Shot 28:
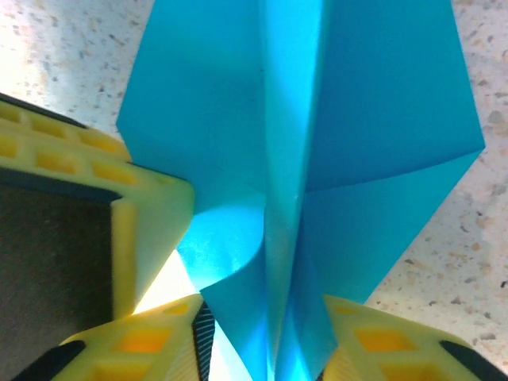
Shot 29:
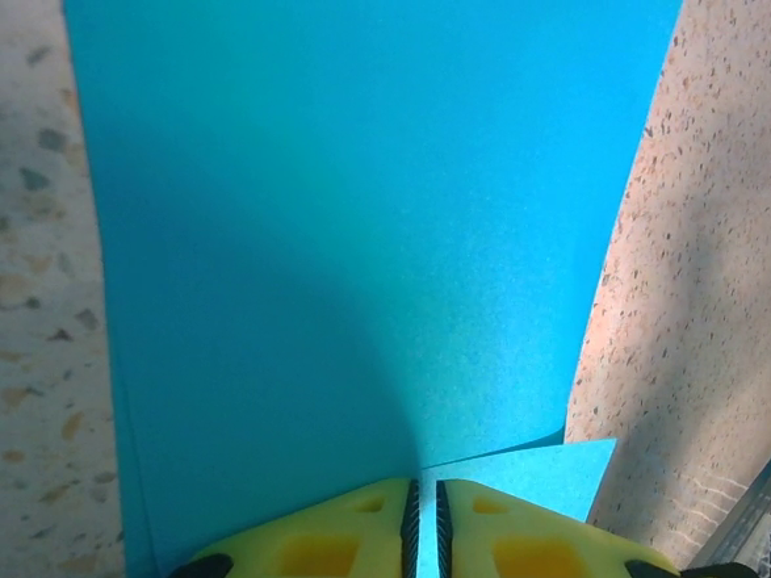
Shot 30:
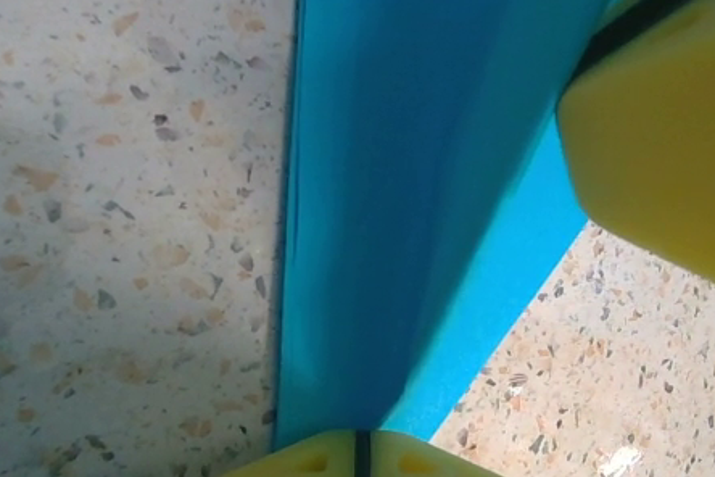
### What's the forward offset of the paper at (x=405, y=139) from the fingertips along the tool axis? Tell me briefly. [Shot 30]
26 millimetres more.

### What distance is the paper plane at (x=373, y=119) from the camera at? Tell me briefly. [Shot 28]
Somewhere near 80 millimetres.

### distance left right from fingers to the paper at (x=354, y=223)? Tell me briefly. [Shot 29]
My estimate is 11 millimetres left.

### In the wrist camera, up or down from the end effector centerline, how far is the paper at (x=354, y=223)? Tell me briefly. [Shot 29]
Move 51 millimetres up.

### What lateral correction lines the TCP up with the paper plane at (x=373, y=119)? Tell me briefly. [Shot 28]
Just about 29 millimetres right.

